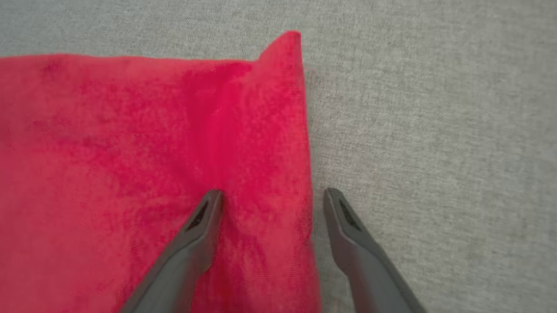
Pixel (231, 102) sits eleven centimetres from the camera.
From the viewpoint of this photo, pixel (128, 160) is eleven centimetres away.
The distance between the lens and the red cloth @ (95, 173) is eleven centimetres.
In the depth comparison of pixel (334, 193) and pixel (112, 45), the closer one is pixel (334, 193).
The depth of pixel (504, 176) is ten centimetres.
In the real scene, pixel (504, 176) and the red cloth @ (95, 173) are separated by eighteen centimetres, point to point.
The estimated depth of pixel (518, 278) from the camera is nine centimetres.
